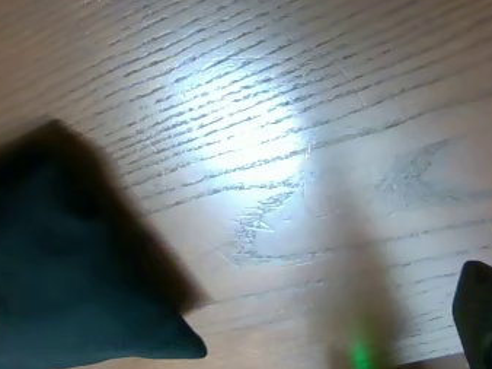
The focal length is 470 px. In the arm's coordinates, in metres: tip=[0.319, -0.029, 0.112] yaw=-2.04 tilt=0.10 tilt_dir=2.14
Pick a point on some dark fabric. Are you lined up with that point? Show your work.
Dark fabric: at (24, 226)
Spot straight below the gripper: (235, 66)
Offset right in the image ~ -0.098 m
Offset up in the image ~ -0.073 m
Image right, in the arm's axes = (cos(yaw), sin(yaw)) = (cos(-2.04), sin(-2.04)) = (-0.452, -0.892)
Image up, in the arm's axes = (-sin(yaw), cos(yaw)) = (0.892, -0.452)
Move = offset right * image right + offset up * image up = -0.098 * (-0.452, -0.892) + (-0.073) * (0.892, -0.452) = (-0.021, 0.120) m
New position = tip + move = (0.319, -0.029) + (-0.021, 0.120) = (0.298, 0.091) m
Distance to move = sqrt((-0.021)**2 + 0.120**2) = 0.122 m
Lined up (within 0.02 m)? 0.122 >= 0.02, so no
